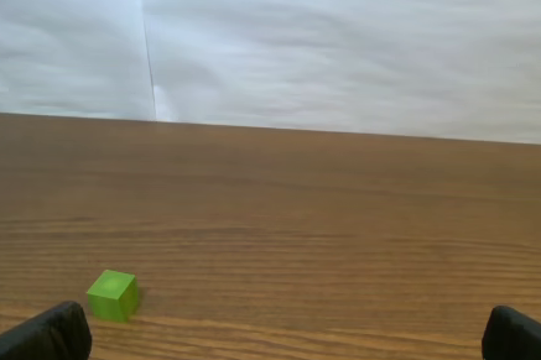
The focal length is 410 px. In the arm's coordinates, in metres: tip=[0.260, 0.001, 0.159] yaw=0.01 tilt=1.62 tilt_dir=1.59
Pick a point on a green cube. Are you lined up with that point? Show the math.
Green cube: pixel (110, 292)
Where the gripper would land, going straight down: below the image
Error right in the image ~ -0.136 m
Error up in the image ~ 0.141 m
Image right, in the arm's axes = (cos(yaw), sin(yaw)) = (cos(0.01), sin(0.01)) = (1.000, 0.010)
Image up, in the arm's axes = (-sin(yaw), cos(yaw)) = (-0.010, 1.000)
Move = error right * image right + error up * image up = -0.136 * (1.000, 0.010) + 0.141 * (-0.010, 1.000) = (-0.137, 0.140) m
New position = tip + move = (0.260, 0.001) + (-0.137, 0.140) = (0.123, 0.141) m
Distance to move = sqrt((-0.137)**2 + 0.140**2) = 0.196 m
Lined up (within 0.02 m)? 0.196 >= 0.02, so no
